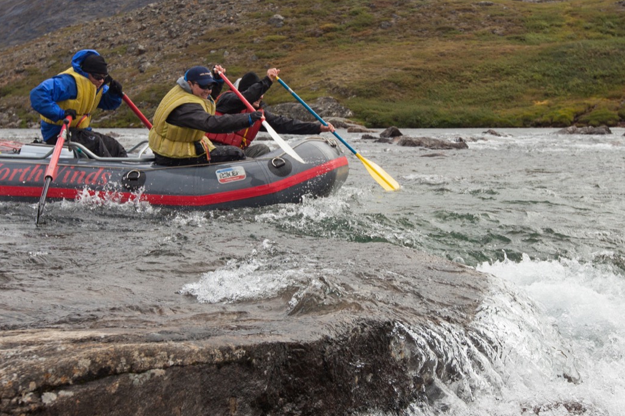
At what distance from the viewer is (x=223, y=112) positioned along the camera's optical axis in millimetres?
14212

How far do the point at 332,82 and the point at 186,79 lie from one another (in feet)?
158

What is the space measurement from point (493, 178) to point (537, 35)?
2354 inches

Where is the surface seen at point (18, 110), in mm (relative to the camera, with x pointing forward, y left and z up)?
(63805, 30176, 10040)

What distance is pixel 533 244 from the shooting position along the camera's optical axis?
1013 centimetres

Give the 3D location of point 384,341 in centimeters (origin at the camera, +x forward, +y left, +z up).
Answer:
(494, -58, -107)

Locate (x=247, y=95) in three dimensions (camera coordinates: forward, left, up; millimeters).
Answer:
(14167, 1496, 2614)

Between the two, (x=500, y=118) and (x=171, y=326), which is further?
(x=500, y=118)

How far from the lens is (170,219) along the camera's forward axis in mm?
11564

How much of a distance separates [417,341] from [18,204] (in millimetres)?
10157

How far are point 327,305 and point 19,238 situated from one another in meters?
6.12

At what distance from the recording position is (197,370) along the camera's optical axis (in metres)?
3.82

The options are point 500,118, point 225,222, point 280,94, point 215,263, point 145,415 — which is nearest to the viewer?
point 145,415

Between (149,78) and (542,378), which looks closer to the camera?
(542,378)

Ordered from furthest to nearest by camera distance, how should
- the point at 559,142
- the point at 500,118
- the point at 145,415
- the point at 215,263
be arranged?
the point at 500,118, the point at 559,142, the point at 215,263, the point at 145,415

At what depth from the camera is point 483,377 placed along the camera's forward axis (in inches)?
206

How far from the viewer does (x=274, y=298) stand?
619 centimetres

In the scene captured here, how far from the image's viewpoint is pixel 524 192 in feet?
52.0

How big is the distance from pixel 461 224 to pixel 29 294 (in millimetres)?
7840

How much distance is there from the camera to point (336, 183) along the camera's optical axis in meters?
13.3

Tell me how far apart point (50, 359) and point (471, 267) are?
5693 mm

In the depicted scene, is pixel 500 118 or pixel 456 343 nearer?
pixel 456 343

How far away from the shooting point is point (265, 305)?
5.96 m
